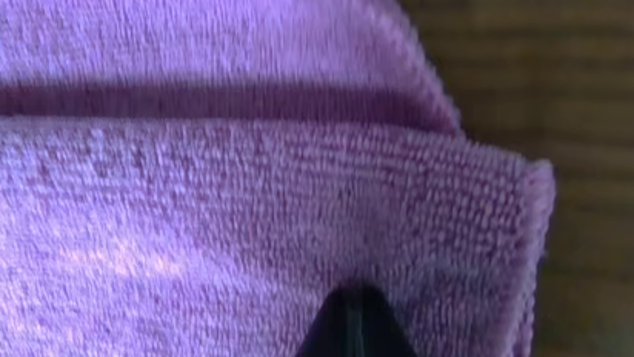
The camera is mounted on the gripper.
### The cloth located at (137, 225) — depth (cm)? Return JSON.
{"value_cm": 10.2}

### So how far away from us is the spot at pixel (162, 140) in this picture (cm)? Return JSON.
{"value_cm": 9.8}

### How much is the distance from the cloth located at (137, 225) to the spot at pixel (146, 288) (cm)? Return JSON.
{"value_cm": 1.6}

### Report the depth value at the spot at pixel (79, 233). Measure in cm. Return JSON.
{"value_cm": 10.7}

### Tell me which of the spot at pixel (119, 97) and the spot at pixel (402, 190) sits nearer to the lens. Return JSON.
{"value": "spot at pixel (402, 190)"}

